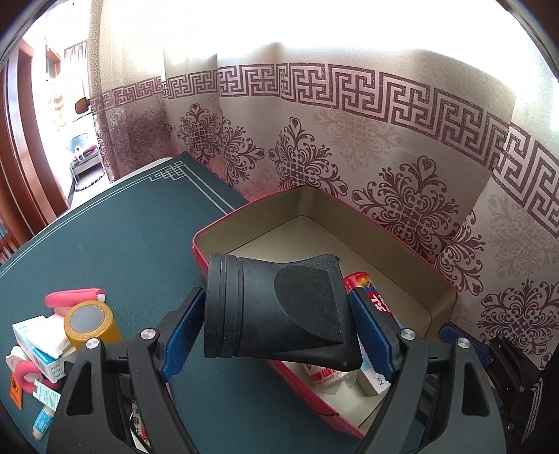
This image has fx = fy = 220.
What depth does the camera see the red box near (x=223, y=222) at in cm? Answer: approximately 22.7 centimeters
what is distance of point (x=228, y=367) to the camera
I need it in cm. Answer: approximately 16.9 centimeters
For this image, is the green mat near (x=122, y=227) less than 40 centimeters away from the camera? Write 1 for yes and 0 for no. Answer: 1
Tell me how far into the scene the black funnel-shaped nozzle near (x=279, y=307) sits, measured from the camera. I need it in cm. Answer: approximately 8.9 centimeters
Check which of the patterned curtain near (x=383, y=157) and point (x=376, y=195) is farther from the camera. Answer: point (x=376, y=195)
Is it the case that point (x=249, y=339) lies farther from the camera than point (x=370, y=244)? Write 1 for yes and 0 for no. Answer: 0
the depth at point (x=419, y=83) in cm? Answer: approximately 12.2 centimeters
